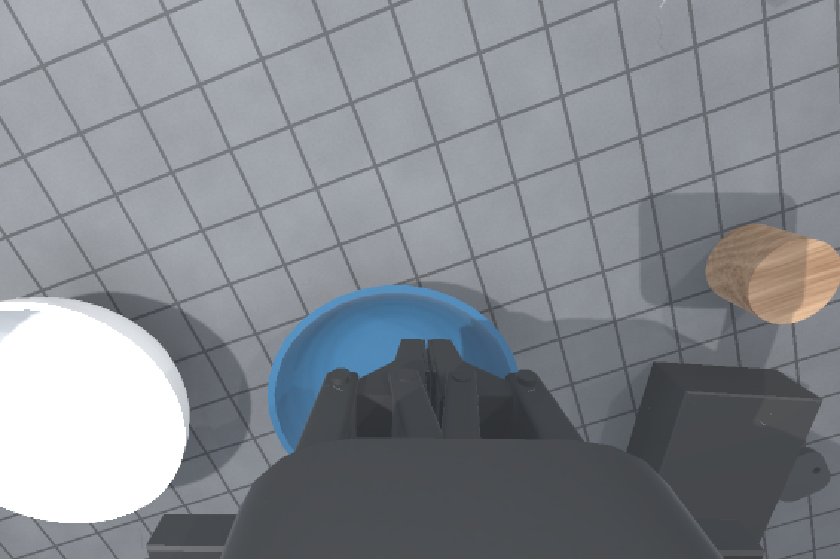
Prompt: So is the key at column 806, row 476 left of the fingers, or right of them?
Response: right

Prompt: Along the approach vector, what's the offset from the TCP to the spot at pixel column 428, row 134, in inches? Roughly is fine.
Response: 3 in

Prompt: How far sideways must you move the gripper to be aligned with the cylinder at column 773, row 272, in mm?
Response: right 138 mm

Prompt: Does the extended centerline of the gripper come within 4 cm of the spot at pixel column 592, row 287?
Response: no

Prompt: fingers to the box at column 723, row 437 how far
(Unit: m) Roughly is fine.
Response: 0.16 m

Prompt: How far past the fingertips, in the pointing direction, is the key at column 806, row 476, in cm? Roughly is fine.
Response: 7 cm

